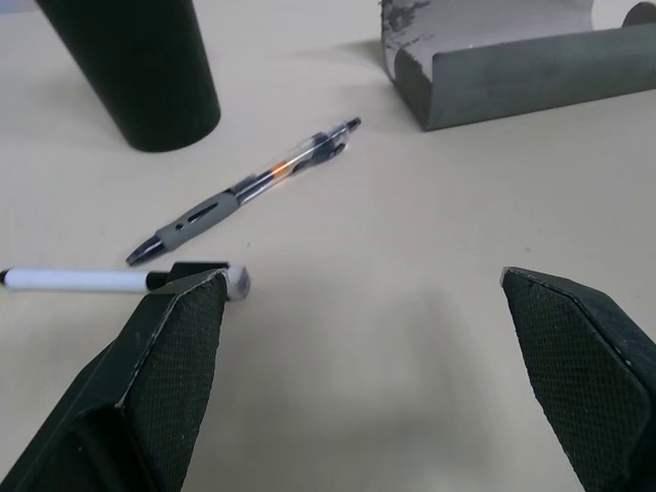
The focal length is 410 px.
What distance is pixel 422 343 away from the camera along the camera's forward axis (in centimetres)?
15.0

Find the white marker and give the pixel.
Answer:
(82, 279)

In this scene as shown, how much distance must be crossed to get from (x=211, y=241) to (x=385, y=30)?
195mm

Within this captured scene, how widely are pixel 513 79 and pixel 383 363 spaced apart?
180 millimetres

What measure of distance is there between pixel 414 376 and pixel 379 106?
0.188 meters

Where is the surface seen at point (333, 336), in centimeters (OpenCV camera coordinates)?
(0.2, 3.4, 15.5)

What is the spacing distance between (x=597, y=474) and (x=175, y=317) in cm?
7.7

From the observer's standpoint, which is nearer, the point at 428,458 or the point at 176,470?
the point at 176,470

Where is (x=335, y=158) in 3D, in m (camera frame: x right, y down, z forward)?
(0.004, -0.052, 0.237)

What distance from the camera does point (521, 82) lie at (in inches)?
9.01

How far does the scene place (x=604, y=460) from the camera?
6.4 centimetres

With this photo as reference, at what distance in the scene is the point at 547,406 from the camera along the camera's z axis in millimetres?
82

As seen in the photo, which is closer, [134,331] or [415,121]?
[134,331]

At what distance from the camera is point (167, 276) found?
15.8 cm

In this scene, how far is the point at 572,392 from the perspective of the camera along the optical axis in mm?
73

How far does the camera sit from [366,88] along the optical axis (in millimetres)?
281

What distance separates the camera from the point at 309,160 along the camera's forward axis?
0.227 metres

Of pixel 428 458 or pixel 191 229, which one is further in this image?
pixel 191 229
